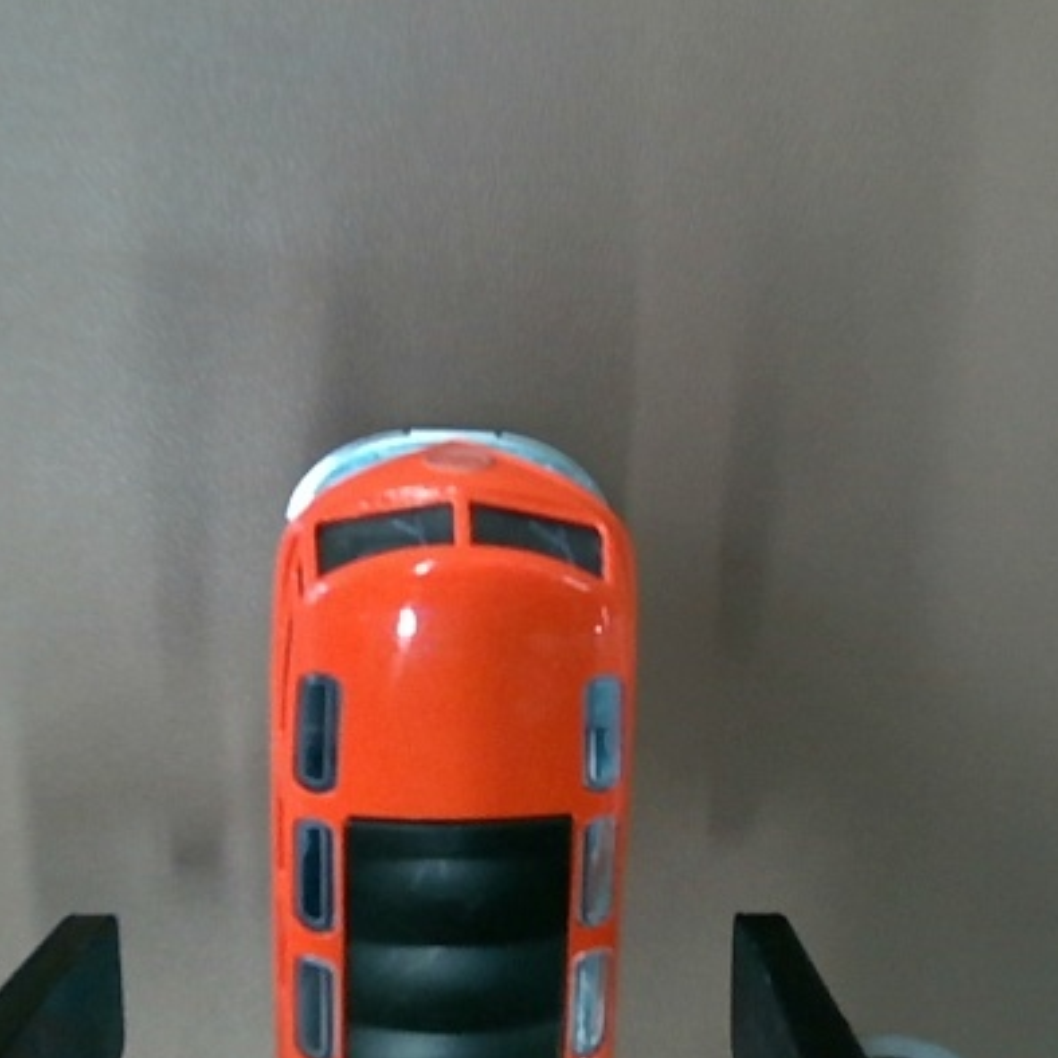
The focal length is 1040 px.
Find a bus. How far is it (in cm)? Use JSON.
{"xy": [452, 616], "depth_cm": 12.4}
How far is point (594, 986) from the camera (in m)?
0.134
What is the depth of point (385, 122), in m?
0.158
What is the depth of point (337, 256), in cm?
16.0
